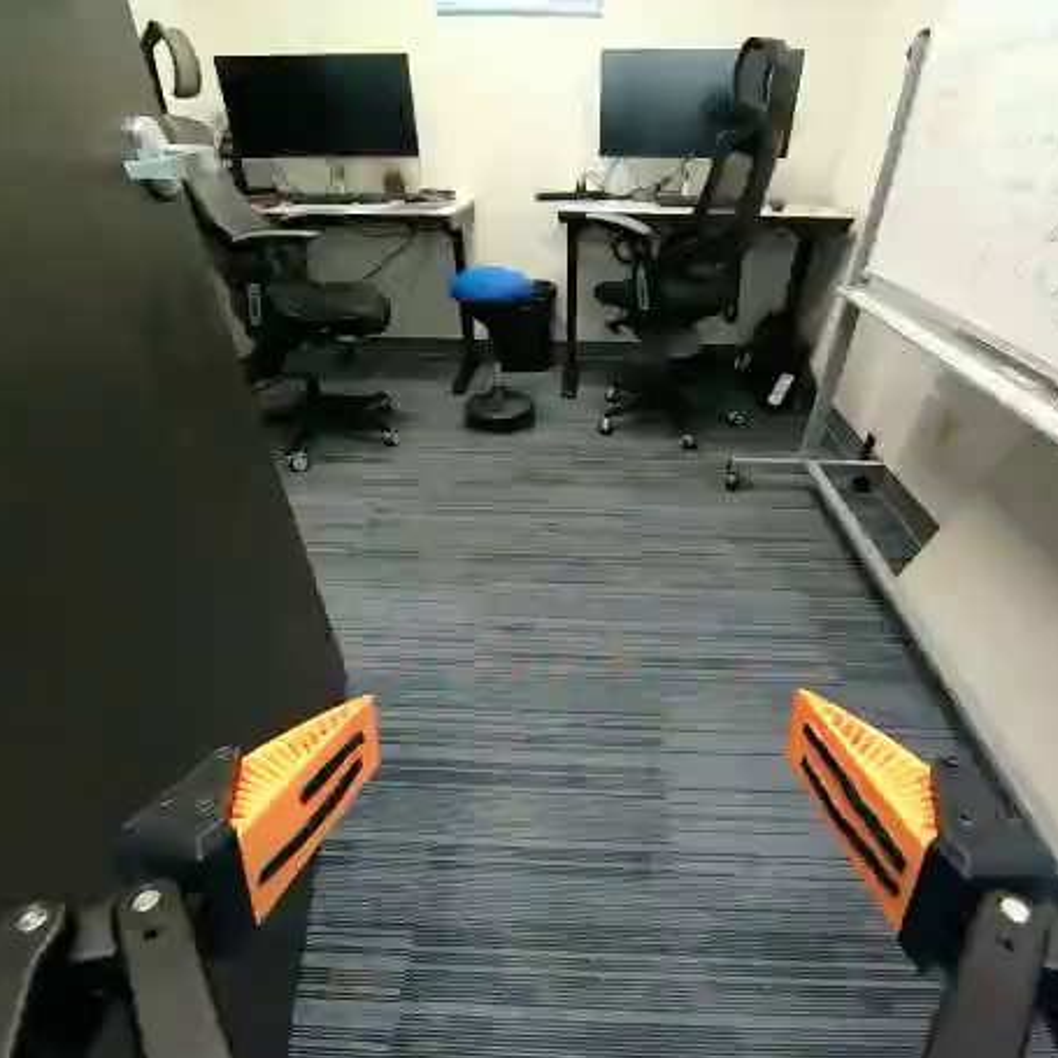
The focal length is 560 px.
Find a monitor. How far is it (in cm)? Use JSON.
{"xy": [329, 105], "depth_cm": 237.0}
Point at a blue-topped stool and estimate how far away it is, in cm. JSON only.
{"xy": [505, 301], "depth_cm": 210.4}
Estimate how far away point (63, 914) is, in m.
0.105
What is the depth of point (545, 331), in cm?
291.7
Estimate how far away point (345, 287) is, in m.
2.148
